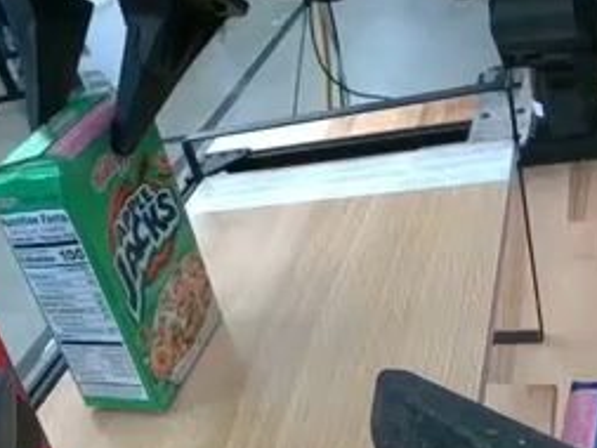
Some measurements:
How much distance separates the camera from the green box located at <116, 262> (cm)?

30.1 centimetres

Is it the surface at <579, 50> or the surface at <425, 88> that's farther from the camera?

the surface at <425, 88>

Distance from camera to the surface at <576, 321> minus distance to the surface at <119, 364>: what is it (cm)?

22.6 centimetres

Give me the depth of the surface at <86, 387>. Report lengths in cm.

32.9 centimetres

If you measured from the camera, would the surface at <586, 203> or the surface at <333, 444> be closer?

the surface at <333, 444>

